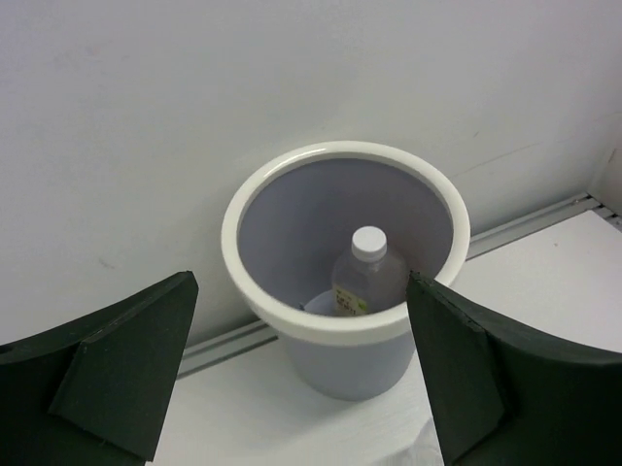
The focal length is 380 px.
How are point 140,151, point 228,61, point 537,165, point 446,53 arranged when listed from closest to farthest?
point 228,61 < point 140,151 < point 446,53 < point 537,165

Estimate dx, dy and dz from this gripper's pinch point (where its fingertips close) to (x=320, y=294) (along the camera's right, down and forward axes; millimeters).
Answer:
(16, 83, 481)

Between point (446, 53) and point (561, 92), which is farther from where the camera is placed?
point (561, 92)

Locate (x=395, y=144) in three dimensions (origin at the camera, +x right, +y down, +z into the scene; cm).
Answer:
(11.2, -12.5, 53.1)

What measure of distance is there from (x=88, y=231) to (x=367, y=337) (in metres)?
0.353

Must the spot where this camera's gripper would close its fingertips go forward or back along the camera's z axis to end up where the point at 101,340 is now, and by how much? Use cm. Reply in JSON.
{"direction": "back", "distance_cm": 6.4}

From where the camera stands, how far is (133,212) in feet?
1.499

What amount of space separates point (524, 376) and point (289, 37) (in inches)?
15.66

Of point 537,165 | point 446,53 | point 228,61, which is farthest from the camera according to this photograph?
point 537,165

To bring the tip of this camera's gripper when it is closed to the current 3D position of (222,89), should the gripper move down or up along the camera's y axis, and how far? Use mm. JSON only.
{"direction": "up", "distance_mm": 169}

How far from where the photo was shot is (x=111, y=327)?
0.294 ft

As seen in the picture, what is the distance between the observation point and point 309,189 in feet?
1.626

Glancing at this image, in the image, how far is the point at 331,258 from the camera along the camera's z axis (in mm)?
588

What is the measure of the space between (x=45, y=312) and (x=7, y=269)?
87 mm

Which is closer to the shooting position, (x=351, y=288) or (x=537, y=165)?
(x=351, y=288)

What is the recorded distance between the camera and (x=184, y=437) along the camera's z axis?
0.532 meters

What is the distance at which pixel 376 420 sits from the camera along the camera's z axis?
0.520 m

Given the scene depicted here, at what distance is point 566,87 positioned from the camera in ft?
1.897

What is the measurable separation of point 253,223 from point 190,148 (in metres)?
0.111

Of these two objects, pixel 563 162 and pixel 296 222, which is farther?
pixel 563 162

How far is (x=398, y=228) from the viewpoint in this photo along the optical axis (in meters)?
0.485

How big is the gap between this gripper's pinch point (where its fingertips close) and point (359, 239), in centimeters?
29.5

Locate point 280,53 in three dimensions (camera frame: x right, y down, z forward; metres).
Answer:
(-0.036, -0.187, 0.395)

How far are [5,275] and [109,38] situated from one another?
1.036ft

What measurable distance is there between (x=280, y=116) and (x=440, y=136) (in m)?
0.249

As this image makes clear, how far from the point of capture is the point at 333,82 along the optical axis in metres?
0.437

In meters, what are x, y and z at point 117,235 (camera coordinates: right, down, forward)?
(-0.245, 0.002, 0.469)
